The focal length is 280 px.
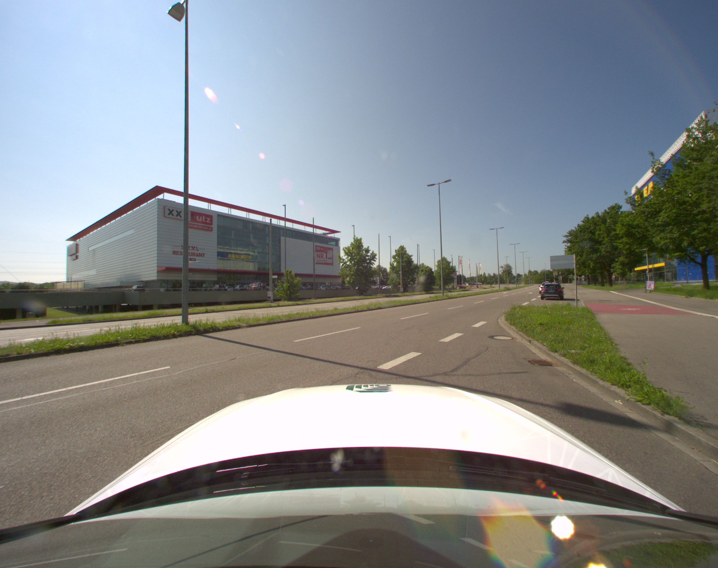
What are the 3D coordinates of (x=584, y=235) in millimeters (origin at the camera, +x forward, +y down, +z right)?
(51676, -9246, 43273)

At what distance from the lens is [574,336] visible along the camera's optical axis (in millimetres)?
6840

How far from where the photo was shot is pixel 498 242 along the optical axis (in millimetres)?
52621

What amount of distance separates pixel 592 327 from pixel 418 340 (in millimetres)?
5188

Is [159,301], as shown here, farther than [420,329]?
Yes

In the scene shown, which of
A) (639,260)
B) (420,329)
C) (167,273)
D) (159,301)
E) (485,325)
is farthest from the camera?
(167,273)

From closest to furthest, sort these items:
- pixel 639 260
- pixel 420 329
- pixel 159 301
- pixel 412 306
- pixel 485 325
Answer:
pixel 420 329 → pixel 485 325 → pixel 412 306 → pixel 159 301 → pixel 639 260

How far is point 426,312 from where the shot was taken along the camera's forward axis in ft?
50.9

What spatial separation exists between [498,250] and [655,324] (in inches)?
1894

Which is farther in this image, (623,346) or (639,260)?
(639,260)

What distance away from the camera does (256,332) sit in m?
9.69

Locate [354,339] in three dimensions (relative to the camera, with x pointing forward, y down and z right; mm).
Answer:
(8069, 1601, -135)

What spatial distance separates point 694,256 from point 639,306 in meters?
26.5

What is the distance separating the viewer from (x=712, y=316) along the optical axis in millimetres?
9672

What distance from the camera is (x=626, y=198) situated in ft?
85.9

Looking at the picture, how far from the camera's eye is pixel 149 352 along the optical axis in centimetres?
682

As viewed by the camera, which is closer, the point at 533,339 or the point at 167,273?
the point at 533,339

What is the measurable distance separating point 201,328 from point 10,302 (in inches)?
1109

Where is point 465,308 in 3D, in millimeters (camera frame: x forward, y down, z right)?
(17527, 1564, 6852)

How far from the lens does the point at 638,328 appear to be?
7.92 m

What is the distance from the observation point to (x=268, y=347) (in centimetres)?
734

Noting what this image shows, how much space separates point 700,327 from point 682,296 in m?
19.9

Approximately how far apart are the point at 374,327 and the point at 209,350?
544cm
